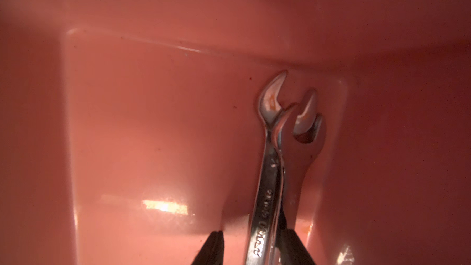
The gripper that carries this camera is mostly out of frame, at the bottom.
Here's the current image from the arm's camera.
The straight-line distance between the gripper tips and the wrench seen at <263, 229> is 13 mm.
